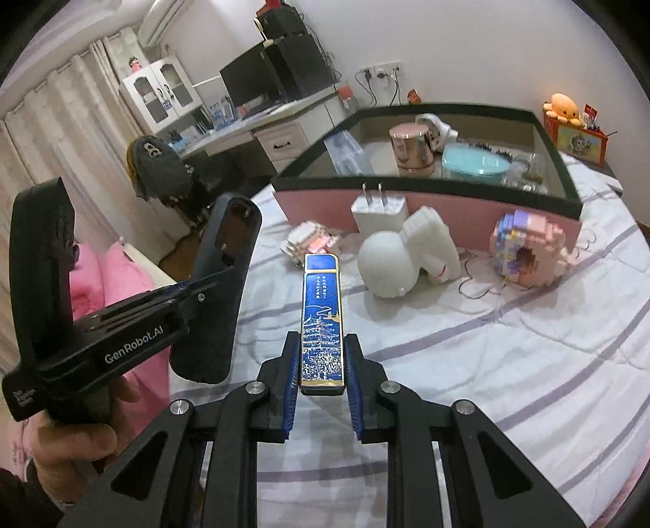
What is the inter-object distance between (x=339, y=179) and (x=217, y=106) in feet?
7.505

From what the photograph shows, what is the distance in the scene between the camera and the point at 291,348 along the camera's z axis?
3.85 inches

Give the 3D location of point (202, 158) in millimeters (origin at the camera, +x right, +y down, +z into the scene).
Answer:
(-866, -888, 1552)

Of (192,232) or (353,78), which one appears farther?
(192,232)

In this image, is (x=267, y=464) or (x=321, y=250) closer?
(x=267, y=464)

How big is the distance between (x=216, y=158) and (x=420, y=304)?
1.951 meters

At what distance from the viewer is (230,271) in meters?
0.170

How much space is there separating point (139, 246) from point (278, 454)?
99.99 inches

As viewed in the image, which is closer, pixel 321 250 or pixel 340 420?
pixel 340 420

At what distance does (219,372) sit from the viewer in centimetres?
15.4

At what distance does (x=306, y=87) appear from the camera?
100.5 centimetres

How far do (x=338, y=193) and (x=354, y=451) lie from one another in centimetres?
19.1

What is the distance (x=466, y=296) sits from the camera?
0.147 meters

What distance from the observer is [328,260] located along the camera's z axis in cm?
14.2

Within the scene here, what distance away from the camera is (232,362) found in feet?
0.594

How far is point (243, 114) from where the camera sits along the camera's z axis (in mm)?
1650

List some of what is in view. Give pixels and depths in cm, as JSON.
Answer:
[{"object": "white charger plug", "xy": [380, 213], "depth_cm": 17.0}, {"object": "pastel brick model", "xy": [528, 252], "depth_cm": 11.6}, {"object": "small pink brick model", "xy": [311, 242], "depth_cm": 21.2}, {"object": "copper tin", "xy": [410, 148], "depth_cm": 22.2}, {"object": "teal lid", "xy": [475, 163], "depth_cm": 17.6}]

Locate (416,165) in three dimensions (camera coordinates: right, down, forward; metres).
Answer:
(0.103, -0.121, 0.235)
